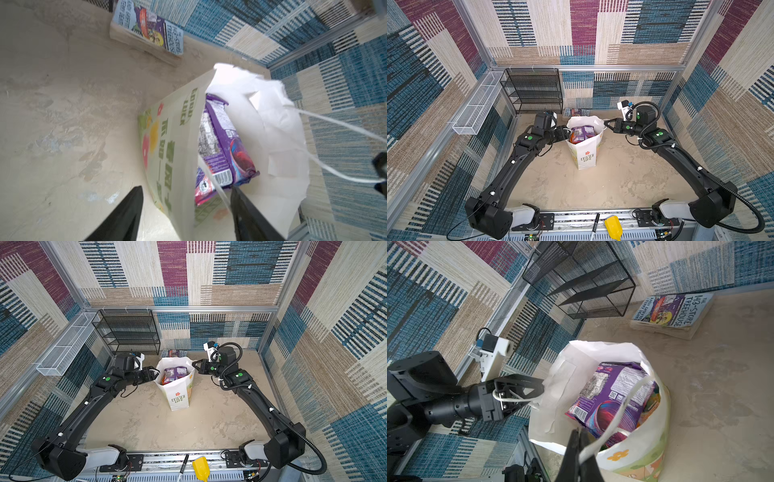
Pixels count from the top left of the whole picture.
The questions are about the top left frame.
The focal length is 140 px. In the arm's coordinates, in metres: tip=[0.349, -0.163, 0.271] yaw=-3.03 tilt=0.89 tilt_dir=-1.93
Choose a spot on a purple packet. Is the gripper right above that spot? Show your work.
Purple packet: at (222, 137)
Where the gripper would land: (128, 172)
Gap right in the image ≈ 0.095 m
Gap up in the image ≈ 0.052 m
Image right, in the arm's axes = (cos(yaw), sin(yaw)) = (cos(-3.03), sin(-3.03)) = (-0.994, -0.111)
Image up, in the arm's axes = (-sin(yaw), cos(yaw)) = (0.111, -0.994)
Move = gap right × image right + gap up × image up = 0.095 × (-0.994, -0.111) + 0.052 × (0.111, -0.994) = (-0.089, -0.062) m
Goal = tip + move = (0.349, -0.163) + (-0.089, -0.062) = (0.260, -0.225) m
Distance to move = √((-0.089)² + (-0.062)²) = 0.108 m
Lined up (within 0.02 m)? 0.108 ≥ 0.02, so no
